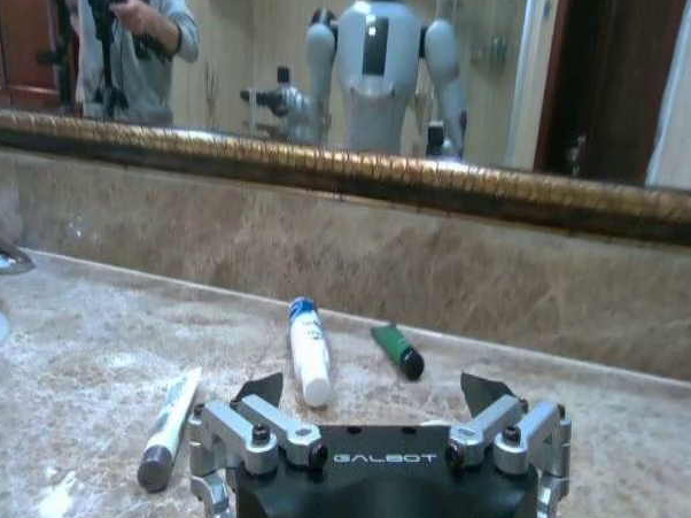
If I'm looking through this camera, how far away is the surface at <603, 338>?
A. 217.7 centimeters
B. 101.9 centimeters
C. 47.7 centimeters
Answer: C
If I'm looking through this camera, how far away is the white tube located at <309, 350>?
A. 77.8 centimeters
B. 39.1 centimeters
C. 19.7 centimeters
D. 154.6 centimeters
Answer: B
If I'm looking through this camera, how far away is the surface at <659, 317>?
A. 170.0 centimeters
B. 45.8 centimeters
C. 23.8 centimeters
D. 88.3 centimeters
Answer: B
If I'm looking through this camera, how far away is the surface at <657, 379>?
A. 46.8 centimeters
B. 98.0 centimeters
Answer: A
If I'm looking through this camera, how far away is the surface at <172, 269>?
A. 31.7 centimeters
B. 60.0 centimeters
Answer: B
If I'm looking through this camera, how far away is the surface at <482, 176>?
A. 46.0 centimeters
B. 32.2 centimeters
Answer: A
